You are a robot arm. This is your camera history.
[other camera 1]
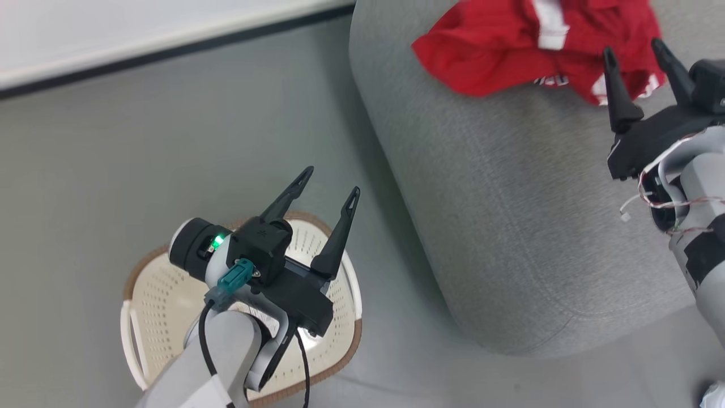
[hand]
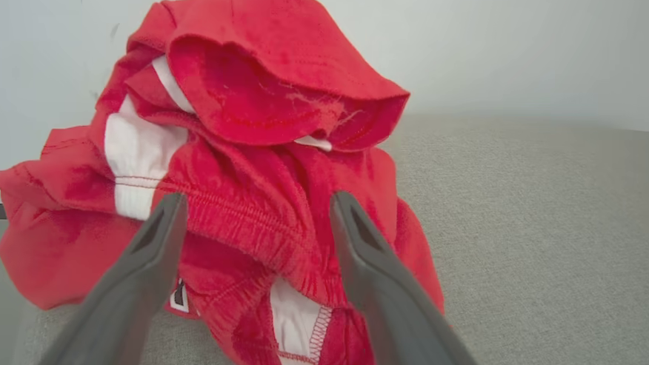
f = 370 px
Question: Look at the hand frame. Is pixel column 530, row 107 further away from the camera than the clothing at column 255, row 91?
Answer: yes

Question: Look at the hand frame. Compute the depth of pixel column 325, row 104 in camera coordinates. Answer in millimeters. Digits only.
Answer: 158

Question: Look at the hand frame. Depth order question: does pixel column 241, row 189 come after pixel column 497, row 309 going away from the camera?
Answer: no

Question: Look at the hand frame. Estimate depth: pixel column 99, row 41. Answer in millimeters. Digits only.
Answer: 430

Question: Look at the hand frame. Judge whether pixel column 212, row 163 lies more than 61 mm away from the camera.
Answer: yes

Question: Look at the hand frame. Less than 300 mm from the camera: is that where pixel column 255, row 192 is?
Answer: yes

